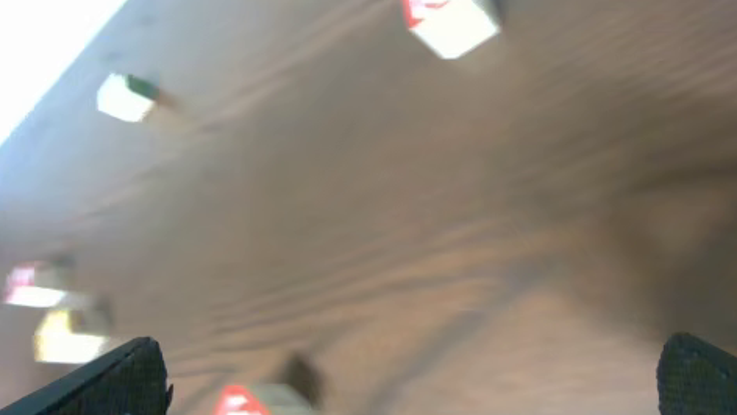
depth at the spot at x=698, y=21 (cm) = 17.2
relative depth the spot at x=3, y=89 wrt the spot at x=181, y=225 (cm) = 49.9
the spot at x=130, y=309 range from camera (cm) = 39.6
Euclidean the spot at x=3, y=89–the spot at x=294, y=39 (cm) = 77.2
